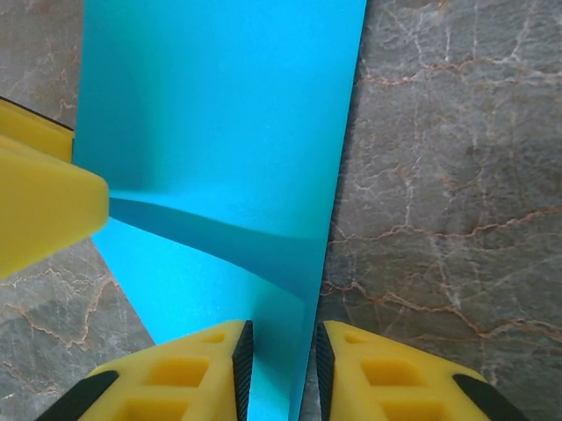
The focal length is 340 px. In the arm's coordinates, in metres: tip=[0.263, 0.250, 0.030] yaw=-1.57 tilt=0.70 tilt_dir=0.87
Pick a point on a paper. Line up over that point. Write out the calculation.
Paper: at (219, 114)
Going straight down, the gripper lands at: (306, 323)
Offset right in the picture ≈ -0.030 m
Offset up in the picture ≈ 0.066 m
Picture right, in the arm's axes = (cos(yaw), sin(yaw)) = (cos(-1.57), sin(-1.57)) = (0.001, -1.000)
Picture up, in the arm's axes = (-sin(yaw), cos(yaw)) = (1.000, 0.001)
Move = offset right * picture right + offset up * picture up = -0.030 * (0.001, -1.000) + 0.066 * (1.000, 0.001) = (0.066, 0.030) m
Goal = tip + move = (0.263, 0.250) + (0.066, 0.030) = (0.329, 0.280) m
Length of the move = sqrt(0.066^2 + 0.030^2) = 0.072 m
Lined up to begin with (within 0.02 m)? 0.072 >= 0.02, so no
